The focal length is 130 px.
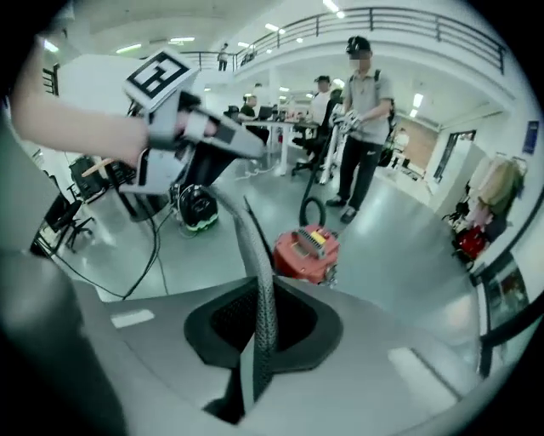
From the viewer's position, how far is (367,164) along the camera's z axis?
0.910 metres

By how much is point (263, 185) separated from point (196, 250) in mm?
1079

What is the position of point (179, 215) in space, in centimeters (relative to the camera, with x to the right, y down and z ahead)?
(-70.9, 1.3, 86.6)

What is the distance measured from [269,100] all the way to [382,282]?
13.353ft

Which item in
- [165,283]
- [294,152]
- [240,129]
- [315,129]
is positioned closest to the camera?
[240,129]

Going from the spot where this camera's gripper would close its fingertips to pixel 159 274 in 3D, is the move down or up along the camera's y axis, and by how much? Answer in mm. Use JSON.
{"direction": "down", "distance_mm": 366}

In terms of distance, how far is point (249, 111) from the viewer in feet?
6.579

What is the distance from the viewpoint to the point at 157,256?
765 millimetres

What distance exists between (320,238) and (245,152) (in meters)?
0.414

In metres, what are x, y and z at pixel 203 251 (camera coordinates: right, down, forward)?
(-0.498, 0.274, 0.854)

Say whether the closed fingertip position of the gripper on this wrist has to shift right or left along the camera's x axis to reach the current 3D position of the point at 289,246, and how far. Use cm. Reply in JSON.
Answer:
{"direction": "right", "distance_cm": 6.7}

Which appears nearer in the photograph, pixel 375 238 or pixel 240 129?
pixel 240 129

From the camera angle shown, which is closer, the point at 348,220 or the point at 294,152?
the point at 348,220

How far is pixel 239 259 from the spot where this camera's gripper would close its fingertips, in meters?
0.804

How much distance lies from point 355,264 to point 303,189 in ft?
3.335

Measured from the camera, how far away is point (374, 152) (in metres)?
0.848

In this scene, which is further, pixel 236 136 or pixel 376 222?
pixel 376 222

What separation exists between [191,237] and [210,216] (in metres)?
0.239

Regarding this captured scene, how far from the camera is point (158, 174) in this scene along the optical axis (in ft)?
0.359

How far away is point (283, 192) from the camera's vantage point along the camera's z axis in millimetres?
1470

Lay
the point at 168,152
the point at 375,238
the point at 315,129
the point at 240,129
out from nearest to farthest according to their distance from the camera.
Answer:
the point at 168,152
the point at 240,129
the point at 375,238
the point at 315,129

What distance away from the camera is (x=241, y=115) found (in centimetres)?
193.4

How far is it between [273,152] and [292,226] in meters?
2.246

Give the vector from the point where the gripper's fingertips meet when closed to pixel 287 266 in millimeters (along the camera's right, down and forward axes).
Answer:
(57, 112, 276)

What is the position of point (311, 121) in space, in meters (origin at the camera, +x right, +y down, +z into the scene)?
(0.598, -1.395, 1.639)

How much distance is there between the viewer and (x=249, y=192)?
1454mm

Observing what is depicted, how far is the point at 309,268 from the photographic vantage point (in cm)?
36.4
